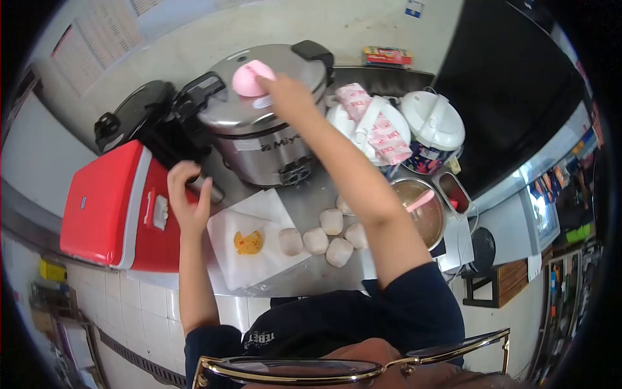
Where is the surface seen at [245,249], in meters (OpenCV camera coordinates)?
(-0.180, 0.168, 0.592)

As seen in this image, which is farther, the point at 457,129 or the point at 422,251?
the point at 457,129

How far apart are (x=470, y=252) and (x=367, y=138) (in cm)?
59.1

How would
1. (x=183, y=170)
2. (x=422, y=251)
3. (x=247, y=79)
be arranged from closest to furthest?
(x=422, y=251) < (x=183, y=170) < (x=247, y=79)

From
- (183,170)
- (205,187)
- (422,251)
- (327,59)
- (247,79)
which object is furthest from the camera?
(327,59)

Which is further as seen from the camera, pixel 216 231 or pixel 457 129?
pixel 216 231

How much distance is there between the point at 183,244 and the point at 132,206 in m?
0.186

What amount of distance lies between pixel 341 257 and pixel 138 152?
616mm

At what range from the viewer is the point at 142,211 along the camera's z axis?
0.363 m

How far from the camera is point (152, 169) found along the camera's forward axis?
16.17 inches

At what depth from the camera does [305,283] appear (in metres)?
0.567

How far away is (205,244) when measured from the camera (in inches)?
24.99

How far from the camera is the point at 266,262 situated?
597 millimetres

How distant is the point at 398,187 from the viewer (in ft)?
1.983

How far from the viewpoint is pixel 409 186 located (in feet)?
1.921

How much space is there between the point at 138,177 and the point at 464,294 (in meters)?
1.975

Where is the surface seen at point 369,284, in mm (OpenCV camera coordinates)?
(94, 126, 256)

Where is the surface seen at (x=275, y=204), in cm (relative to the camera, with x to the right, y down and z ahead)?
(-9.4, 2.9, 66.0)

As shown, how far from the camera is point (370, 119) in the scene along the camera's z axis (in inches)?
18.55

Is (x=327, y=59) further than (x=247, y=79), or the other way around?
(x=327, y=59)

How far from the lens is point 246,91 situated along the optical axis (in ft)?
1.193

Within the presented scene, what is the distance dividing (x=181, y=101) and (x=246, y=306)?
135.4cm

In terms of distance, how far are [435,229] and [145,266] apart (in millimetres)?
834
